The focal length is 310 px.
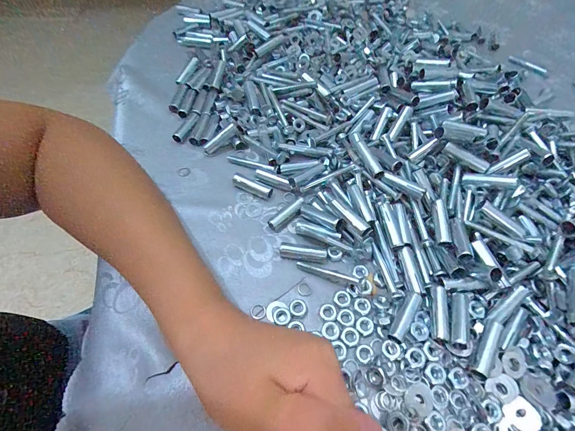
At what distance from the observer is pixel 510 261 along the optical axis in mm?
245

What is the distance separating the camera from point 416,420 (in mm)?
192

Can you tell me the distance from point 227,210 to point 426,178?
184 mm

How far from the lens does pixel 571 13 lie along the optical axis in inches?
20.50

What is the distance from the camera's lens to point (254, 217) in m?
0.279

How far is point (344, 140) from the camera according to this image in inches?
12.56

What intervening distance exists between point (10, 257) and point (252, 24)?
3.664 ft

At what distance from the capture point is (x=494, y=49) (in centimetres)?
45.7

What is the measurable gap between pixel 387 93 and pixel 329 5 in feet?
0.553

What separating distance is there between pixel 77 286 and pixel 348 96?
42.31 inches

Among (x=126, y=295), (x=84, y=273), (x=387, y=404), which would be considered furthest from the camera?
(x=84, y=273)

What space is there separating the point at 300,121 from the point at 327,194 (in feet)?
0.312

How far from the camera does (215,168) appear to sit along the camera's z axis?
0.306 metres

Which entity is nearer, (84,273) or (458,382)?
(458,382)

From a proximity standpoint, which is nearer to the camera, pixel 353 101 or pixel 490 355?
pixel 490 355

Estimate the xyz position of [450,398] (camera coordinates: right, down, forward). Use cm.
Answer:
(10.7, 12.0, 20.0)

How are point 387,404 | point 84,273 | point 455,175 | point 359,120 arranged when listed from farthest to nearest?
point 84,273, point 359,120, point 455,175, point 387,404

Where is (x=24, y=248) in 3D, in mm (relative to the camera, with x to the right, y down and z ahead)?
(-876, 108, 1018)

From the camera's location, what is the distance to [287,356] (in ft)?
0.509

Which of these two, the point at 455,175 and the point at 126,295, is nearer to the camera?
the point at 126,295

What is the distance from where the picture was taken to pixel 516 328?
226 millimetres

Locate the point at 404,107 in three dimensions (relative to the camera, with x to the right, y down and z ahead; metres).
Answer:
(0.120, -0.111, 0.314)

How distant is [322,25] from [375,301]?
341 mm
